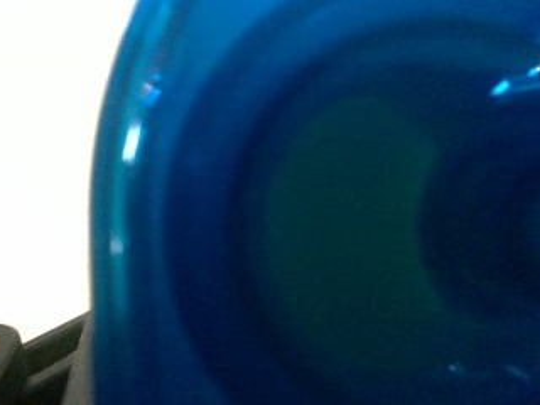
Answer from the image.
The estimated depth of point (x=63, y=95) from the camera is 25.7 centimetres.
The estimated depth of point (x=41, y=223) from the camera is 24.1 centimetres.
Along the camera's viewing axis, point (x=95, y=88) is 25.7 centimetres out.
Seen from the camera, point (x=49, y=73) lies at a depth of 26.0 centimetres.
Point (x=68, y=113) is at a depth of 25.4 centimetres.
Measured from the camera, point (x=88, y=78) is 25.9 centimetres away.
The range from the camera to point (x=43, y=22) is 26.8 centimetres.
